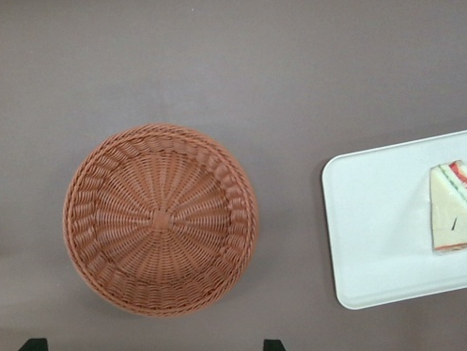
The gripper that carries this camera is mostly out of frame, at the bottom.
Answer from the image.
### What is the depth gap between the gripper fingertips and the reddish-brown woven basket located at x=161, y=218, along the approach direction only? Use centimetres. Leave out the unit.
42.7

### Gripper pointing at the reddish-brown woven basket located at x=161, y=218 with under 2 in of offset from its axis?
yep

